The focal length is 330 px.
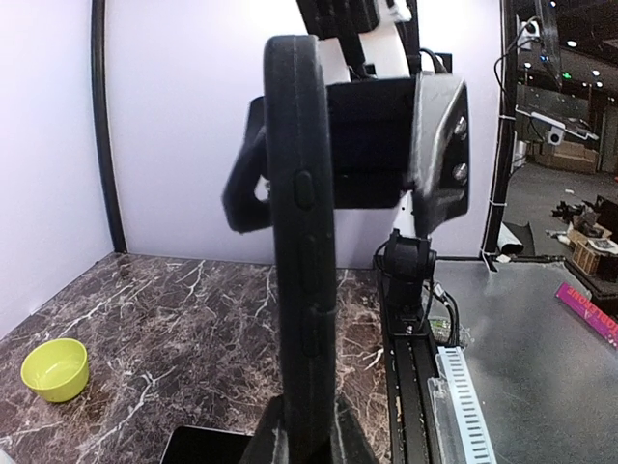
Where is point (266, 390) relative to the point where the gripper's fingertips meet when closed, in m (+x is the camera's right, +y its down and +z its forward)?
(-0.051, 0.158, 0.323)

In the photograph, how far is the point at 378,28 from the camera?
0.607 feet

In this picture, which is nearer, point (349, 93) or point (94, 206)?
point (349, 93)

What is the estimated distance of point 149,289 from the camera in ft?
2.137

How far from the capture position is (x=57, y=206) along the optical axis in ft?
2.120

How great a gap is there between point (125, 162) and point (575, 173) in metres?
7.438

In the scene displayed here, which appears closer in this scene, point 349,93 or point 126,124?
point 349,93

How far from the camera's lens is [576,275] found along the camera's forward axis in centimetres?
64.5

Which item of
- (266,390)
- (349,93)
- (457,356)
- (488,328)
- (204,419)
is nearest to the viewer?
(349,93)

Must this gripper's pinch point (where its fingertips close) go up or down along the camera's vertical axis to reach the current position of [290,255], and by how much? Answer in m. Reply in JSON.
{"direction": "up", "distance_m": 0.050}

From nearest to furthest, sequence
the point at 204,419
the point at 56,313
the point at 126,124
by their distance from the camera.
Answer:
the point at 204,419, the point at 56,313, the point at 126,124

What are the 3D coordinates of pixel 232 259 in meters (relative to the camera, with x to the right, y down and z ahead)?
(-0.183, 0.068, 0.861)

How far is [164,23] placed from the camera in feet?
2.163

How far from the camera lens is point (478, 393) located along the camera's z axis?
377 millimetres

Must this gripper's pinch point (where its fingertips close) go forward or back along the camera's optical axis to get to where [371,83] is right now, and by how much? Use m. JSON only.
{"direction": "forward", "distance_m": 0.045}

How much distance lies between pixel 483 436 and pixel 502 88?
66.3cm

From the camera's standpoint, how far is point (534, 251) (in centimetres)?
252.0

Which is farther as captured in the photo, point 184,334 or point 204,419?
point 184,334

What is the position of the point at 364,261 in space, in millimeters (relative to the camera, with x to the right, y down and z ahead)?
(154, 68, 801)

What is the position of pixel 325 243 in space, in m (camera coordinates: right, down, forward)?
(0.004, 0.002, 0.061)

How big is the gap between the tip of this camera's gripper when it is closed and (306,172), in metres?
0.073

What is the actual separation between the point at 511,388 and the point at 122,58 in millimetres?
1085

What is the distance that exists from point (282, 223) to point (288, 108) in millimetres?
21

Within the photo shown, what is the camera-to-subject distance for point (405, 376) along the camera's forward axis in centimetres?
42.8

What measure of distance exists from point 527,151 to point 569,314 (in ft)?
1.234

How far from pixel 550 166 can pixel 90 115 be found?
728.8cm

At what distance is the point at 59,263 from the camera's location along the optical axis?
656mm
